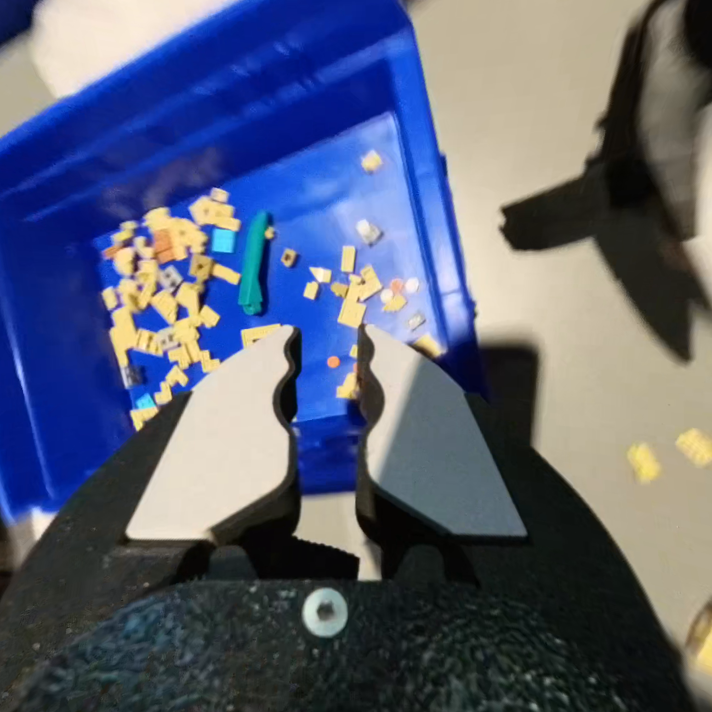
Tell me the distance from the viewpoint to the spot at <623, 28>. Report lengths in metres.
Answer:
0.207
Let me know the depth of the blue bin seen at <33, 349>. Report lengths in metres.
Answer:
0.243
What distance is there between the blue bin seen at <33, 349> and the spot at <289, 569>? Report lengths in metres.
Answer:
0.239
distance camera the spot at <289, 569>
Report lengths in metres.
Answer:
0.264
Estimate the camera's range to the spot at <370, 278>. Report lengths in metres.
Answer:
0.246
